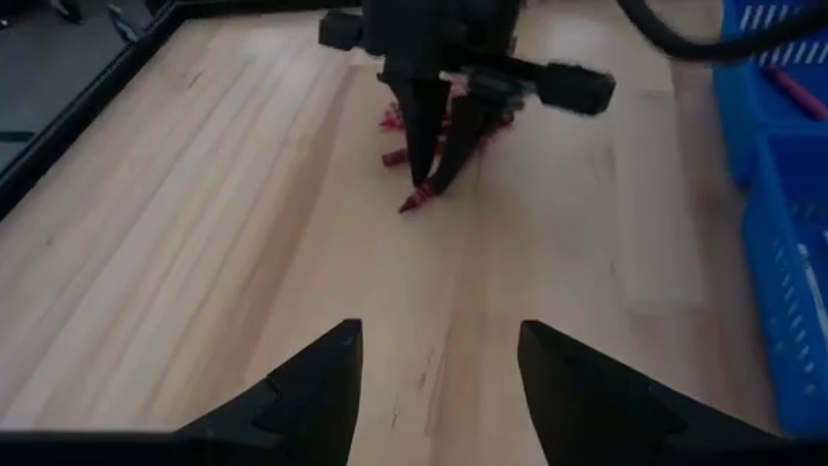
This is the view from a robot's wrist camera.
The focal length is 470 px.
the blue basket at (817, 58) in-plane gripper correction:
28.5 centimetres right / 8.0 centimetres up
fingers to the blue basket at (817, 58) forward along the approach axis:
26.4 centimetres
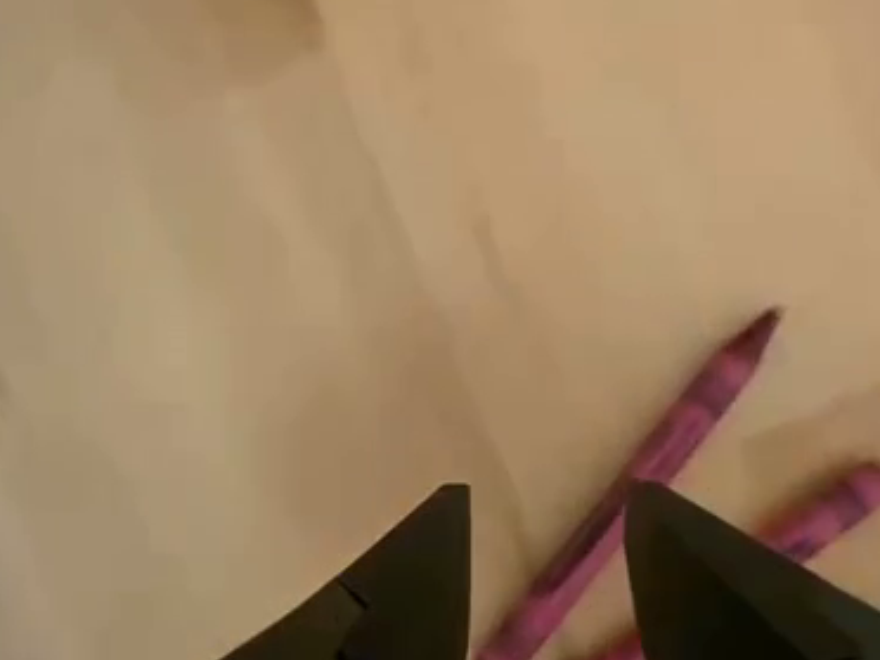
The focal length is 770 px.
the magenta crayon at (722, 377) in-plane gripper correction:
3.6 centimetres right / 0.3 centimetres up
fingers to the magenta crayon at (722, 377) forward along the approach axis:
4.6 centimetres
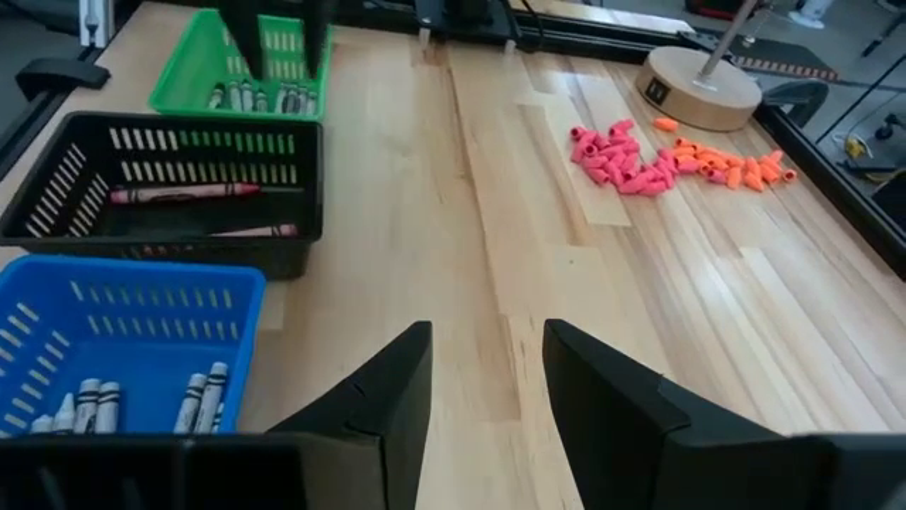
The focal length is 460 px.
the green tray at (205, 64) in-plane gripper correction:
21.9 centimetres left / 7.3 centimetres up
fingers to the pink crayon at (177, 193) forward along the approach axis:
21.2 centimetres
